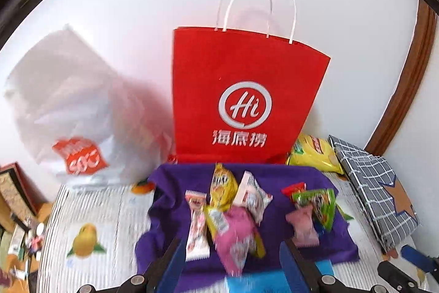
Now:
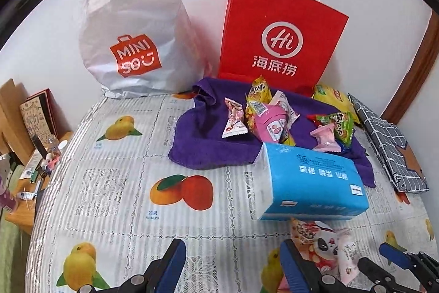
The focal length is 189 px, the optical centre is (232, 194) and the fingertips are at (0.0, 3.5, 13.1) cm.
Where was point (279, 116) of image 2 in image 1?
[242, 233]
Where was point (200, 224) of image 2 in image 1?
out of view
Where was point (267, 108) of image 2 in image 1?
[228, 224]
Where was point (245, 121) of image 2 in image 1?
[207, 232]
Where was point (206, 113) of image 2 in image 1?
[163, 231]
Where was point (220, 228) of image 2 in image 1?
out of view
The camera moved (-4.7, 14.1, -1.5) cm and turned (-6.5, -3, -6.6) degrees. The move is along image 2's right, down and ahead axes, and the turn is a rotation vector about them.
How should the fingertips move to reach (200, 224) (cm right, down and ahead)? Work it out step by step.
Match in image 1: out of view, so can't triangulate
Depth ~ 22.1 cm
Right of the camera = (x - centre x) * depth / focal length = (200 - 232) * 22.1 / 189 = -3.7 cm
Down from the camera = (y - centre y) * depth / focal length = (224 - 194) * 22.1 / 189 = 3.5 cm
From the fingertips = (right, down, depth) - fingertips = (-3.7, 3.5, 22.1) - (0.0, 3.5, 13.1) = (-3.7, 0.0, 9.0) cm
If I closed now, would that point be between the fingertips? no
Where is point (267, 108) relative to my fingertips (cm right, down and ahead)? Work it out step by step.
Match in image 1: (228, 224)
Lens distortion: too large to triangulate
Depth ~ 25.8 cm
Right of the camera ~ 5.2 cm
Down from the camera ~ -12.9 cm
From the fingertips = (right, down, depth) - fingertips = (5.2, -12.9, 25.8) - (0.0, 3.5, 13.1) = (5.2, -16.4, 12.7) cm
If I closed now, would that point be between the fingertips? no
